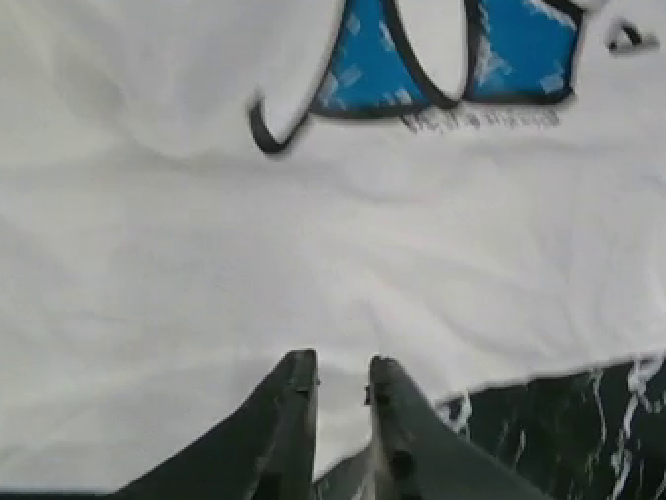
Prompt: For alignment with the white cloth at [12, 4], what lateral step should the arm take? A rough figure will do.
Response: From here, 4 inches to the left.

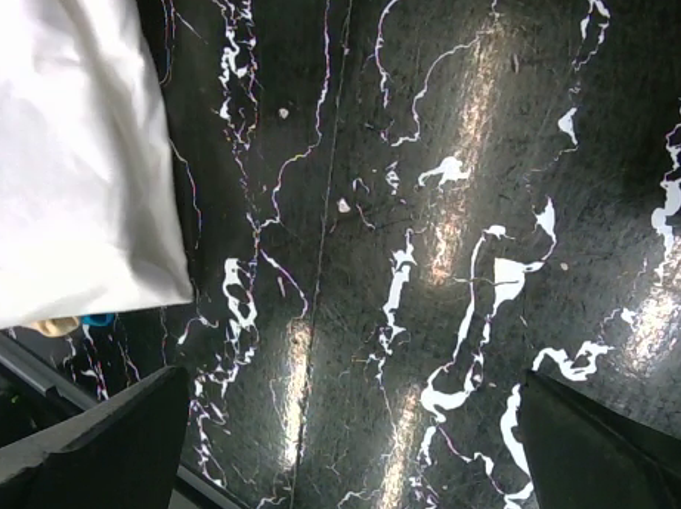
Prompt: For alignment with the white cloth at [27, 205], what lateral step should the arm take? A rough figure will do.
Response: From here, 6 inches to the left.

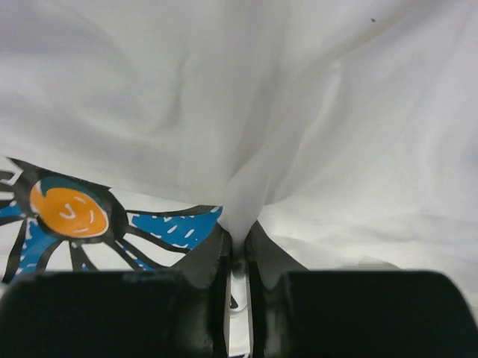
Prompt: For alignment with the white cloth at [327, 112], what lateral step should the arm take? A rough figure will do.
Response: From here, 2 inches to the right.

